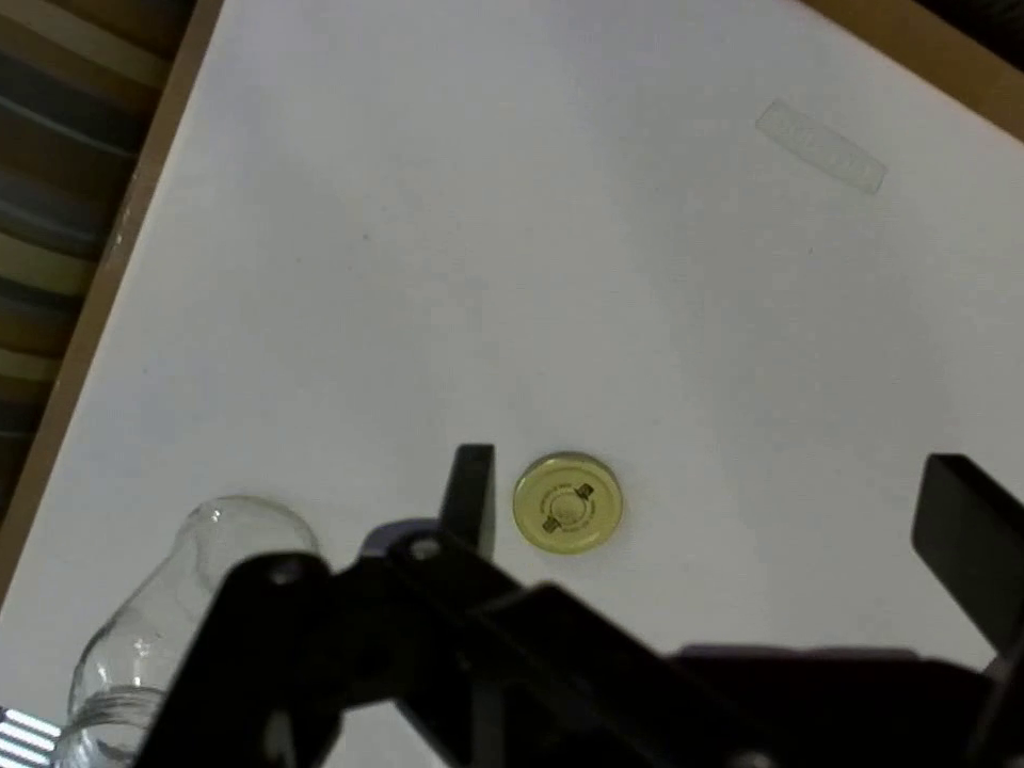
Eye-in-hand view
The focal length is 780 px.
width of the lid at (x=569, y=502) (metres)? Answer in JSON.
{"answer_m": 0.066}
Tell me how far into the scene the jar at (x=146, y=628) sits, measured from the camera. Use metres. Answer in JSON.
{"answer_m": 0.339}
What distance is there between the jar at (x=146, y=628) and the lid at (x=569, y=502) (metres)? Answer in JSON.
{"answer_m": 0.224}
